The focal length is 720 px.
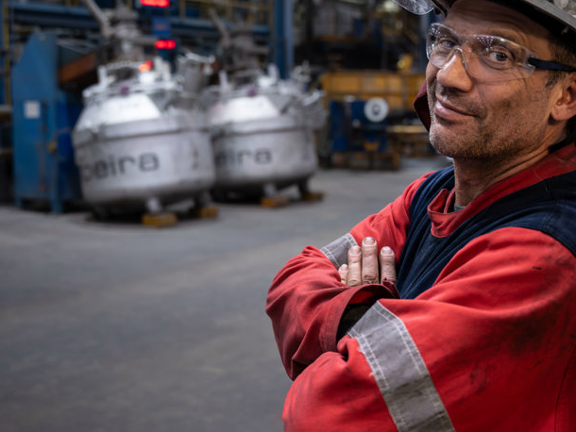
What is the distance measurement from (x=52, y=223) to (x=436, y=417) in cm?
801

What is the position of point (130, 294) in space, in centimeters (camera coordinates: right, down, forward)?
(-118, 59, 534)

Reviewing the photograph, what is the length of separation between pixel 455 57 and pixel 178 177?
278 inches

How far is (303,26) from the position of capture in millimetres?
19644

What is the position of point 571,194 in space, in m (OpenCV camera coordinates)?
(0.47, -0.04, 1.21)

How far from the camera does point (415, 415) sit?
3.48ft

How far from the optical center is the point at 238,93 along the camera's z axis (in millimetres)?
9776

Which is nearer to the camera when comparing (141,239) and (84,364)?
(84,364)

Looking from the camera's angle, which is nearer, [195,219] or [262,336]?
[262,336]

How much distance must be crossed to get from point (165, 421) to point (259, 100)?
683 centimetres

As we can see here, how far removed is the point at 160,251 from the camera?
22.4ft

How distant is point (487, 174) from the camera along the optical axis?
133cm

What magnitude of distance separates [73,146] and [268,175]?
261cm

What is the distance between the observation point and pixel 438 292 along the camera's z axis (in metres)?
1.11

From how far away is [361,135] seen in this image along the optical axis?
14.7 m

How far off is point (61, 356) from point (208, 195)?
5028 mm

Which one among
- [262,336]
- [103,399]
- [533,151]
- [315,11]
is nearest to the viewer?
[533,151]

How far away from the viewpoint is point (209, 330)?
15.0ft

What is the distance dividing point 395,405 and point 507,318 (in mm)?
204

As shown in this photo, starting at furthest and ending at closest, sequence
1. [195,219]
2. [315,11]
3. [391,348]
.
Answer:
[315,11] > [195,219] > [391,348]

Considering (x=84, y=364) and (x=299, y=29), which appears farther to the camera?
(x=299, y=29)

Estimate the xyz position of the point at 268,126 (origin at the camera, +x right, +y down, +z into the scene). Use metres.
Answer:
(-0.26, -1.20, 9.58)

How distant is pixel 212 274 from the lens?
234 inches
